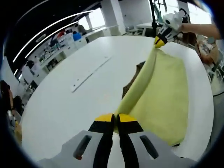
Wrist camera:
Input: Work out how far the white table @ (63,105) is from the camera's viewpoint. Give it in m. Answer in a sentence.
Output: The camera is separated from the white table @ (63,105) by 0.239 metres.
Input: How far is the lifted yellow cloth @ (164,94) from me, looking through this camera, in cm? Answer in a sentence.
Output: Along the camera's viewing axis, the lifted yellow cloth @ (164,94) is 17.8 centimetres out.
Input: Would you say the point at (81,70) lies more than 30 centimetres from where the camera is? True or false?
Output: true
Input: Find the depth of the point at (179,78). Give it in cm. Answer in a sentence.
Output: In camera coordinates, the point at (179,78) has a depth of 19.4 centimetres.
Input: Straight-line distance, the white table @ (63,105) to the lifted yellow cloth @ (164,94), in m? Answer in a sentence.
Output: The lifted yellow cloth @ (164,94) lies at a distance from the white table @ (63,105) of about 0.364 metres.
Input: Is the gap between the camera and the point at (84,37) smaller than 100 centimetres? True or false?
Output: false
